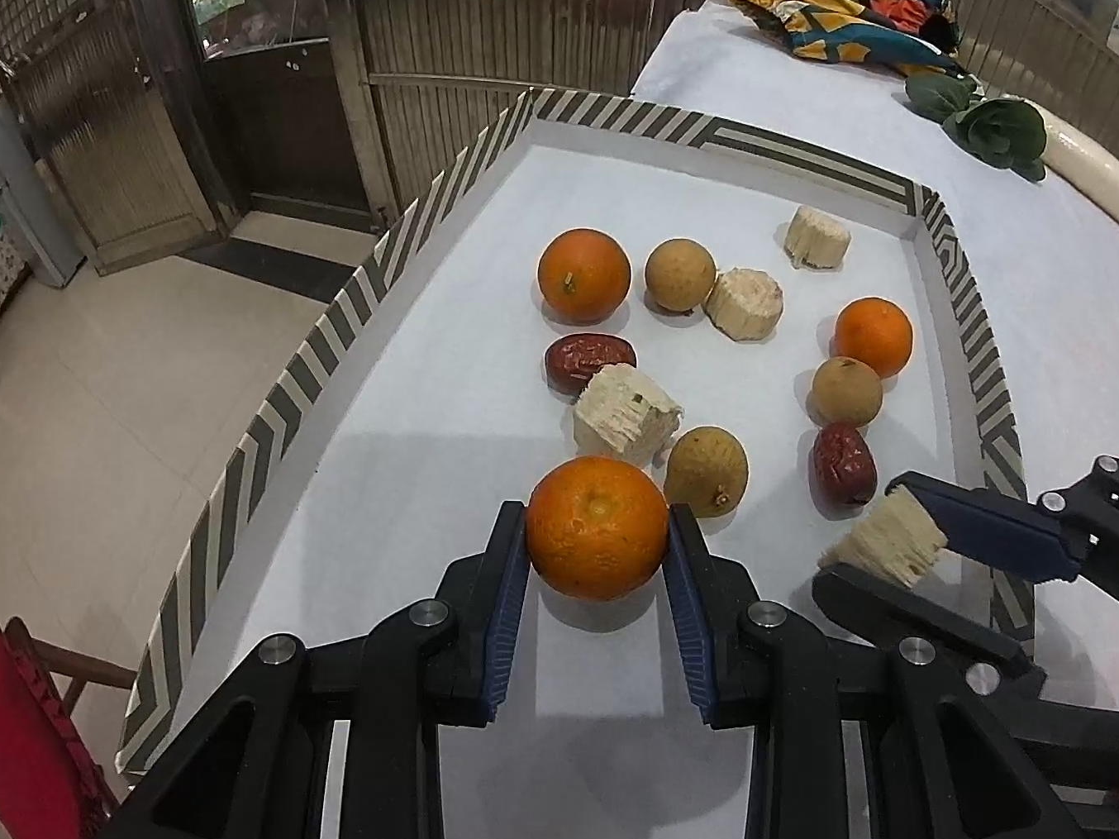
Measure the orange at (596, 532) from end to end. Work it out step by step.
Physical span ≈ 3.2 cm
Edge pixels: (596, 456), (596, 600)
Span in pixels = 600 − 456 = 144 px
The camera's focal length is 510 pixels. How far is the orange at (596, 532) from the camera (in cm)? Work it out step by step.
Distance = focal length × physical span ÷ span in pixels = 510 × 3.2 ÷ 144 = 11.3 cm
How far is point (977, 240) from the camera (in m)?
0.249
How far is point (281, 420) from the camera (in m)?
0.127
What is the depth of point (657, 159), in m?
0.246
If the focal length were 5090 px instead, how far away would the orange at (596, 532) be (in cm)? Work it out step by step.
Distance = focal length × physical span ÷ span in pixels = 5090 × 3.2 ÷ 144 = 113.1 cm
